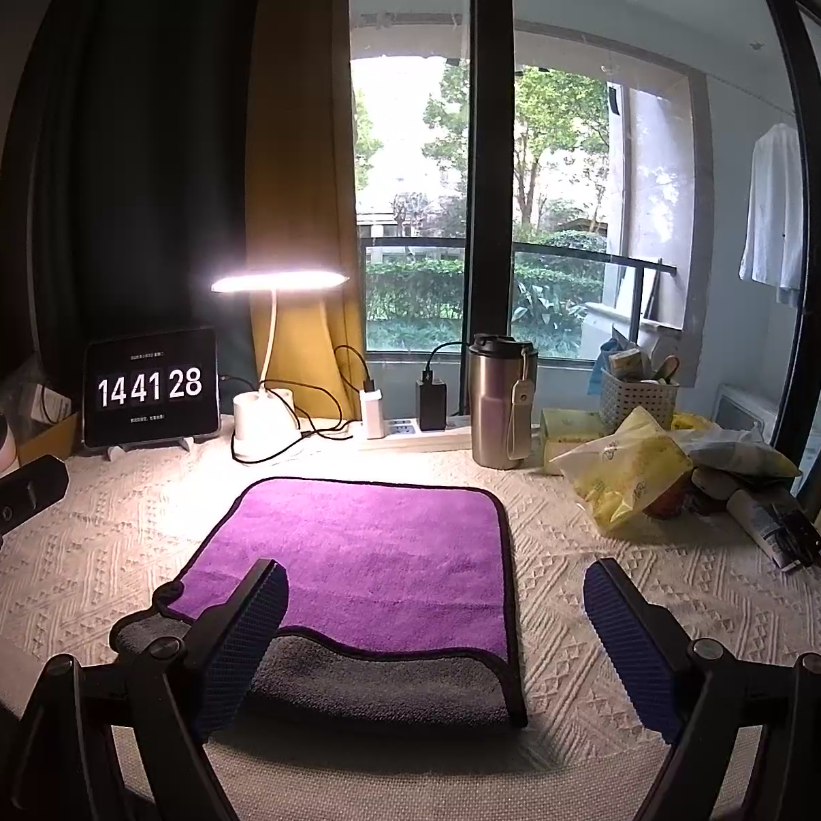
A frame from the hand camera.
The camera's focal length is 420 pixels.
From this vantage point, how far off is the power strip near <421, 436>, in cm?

58.0 centimeters

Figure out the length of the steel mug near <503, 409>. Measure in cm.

17.1 centimeters

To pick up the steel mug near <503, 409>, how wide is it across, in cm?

8.2 centimeters

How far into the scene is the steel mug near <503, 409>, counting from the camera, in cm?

50.4 centimeters

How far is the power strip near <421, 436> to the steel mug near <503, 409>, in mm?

131 millimeters

